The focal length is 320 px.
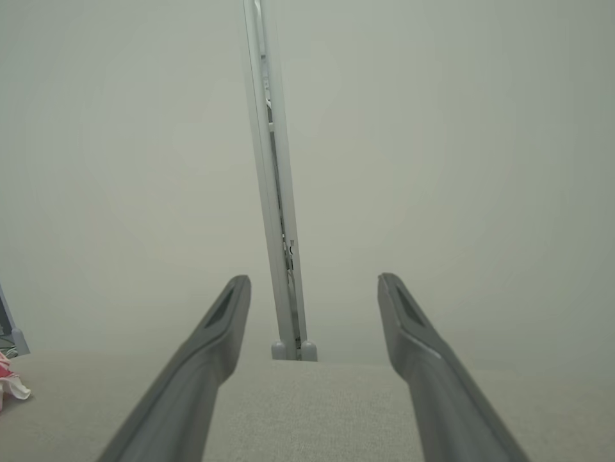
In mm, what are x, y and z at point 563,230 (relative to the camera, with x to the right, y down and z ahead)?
(449, -2, 540)

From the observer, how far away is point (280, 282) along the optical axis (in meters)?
0.714

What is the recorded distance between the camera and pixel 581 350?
0.581 metres

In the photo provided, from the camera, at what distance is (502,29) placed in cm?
49.1

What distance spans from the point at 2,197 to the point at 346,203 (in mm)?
936

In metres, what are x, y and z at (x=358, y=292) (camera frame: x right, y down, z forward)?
(0.109, 0.131, 0.672)

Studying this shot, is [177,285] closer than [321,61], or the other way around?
[321,61]

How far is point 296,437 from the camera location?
32.6 centimetres

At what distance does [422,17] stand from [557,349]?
658 millimetres

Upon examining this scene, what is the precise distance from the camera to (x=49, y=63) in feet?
2.310

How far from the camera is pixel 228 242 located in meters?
0.718

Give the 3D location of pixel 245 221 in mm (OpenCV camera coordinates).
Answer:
(-135, -22, 696)

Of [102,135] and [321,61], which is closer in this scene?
[321,61]

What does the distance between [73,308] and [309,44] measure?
920 millimetres

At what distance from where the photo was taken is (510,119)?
521mm

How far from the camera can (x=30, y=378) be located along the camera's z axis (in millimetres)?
484

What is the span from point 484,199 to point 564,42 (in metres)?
0.269

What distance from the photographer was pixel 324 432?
0.329 metres

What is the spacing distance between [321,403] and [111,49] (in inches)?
31.20

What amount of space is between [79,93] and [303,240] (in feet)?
2.009

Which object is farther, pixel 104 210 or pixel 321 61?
pixel 104 210
